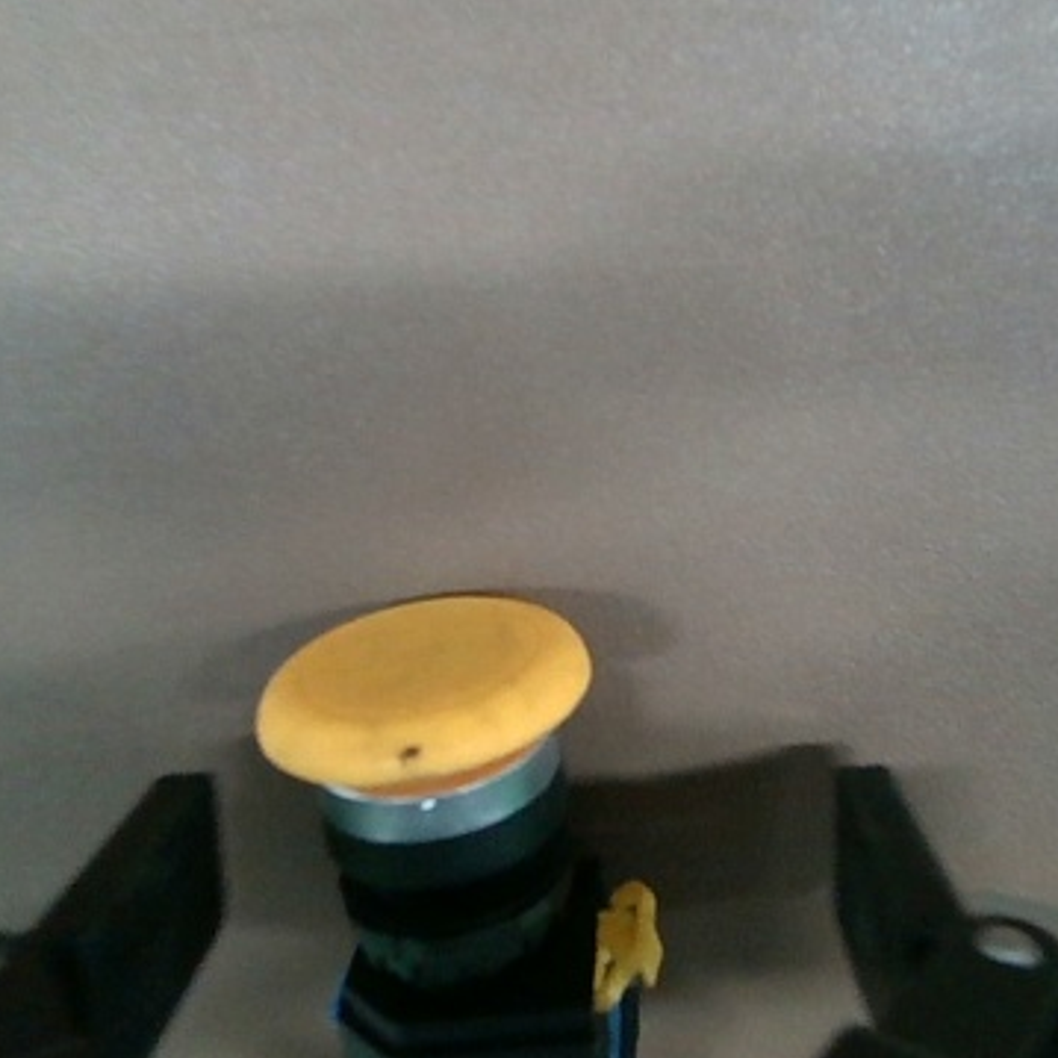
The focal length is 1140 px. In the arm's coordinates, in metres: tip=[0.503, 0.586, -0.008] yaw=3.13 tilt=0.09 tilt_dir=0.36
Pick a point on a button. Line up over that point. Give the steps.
Button: pixel (425, 705)
Where the gripper would land: (527, 793)
Error right in the picture: about -0.007 m
Error up in the picture: about 0.027 m
Picture right, in the arm's axes = (cos(yaw), sin(yaw)) = (cos(3.13), sin(3.13)) = (-1.000, 0.012)
Picture up, in the arm's axes = (-sin(yaw), cos(yaw)) = (-0.012, -1.000)
Move = error right * picture right + error up * picture up = -0.007 * (-1.000, 0.012) + 0.027 * (-0.012, -1.000) = (0.007, -0.027) m
New position = tip + move = (0.503, 0.586) + (0.007, -0.027) = (0.510, 0.559) m
Length of the move = sqrt(0.007^2 + (-0.027)^2) = 0.028 m
Lined up before the move (within 0.02 m)? 0.028 >= 0.02, so no
